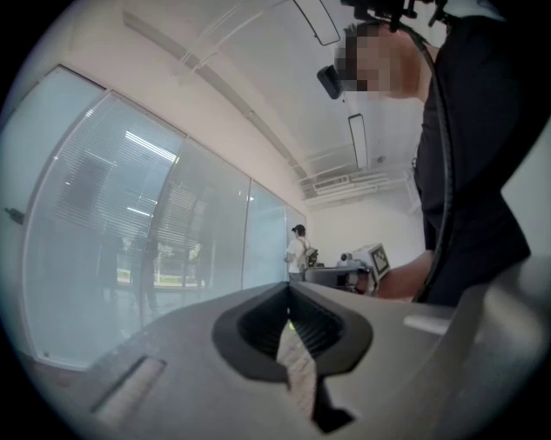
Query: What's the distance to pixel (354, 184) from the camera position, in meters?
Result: 2.651
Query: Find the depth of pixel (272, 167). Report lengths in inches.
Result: 97.0
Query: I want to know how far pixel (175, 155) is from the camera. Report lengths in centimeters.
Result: 102.9
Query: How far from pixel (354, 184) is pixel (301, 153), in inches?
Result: 55.1
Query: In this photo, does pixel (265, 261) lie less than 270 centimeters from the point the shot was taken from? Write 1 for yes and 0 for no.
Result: 1
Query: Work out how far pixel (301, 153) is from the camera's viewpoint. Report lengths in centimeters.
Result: 264.7
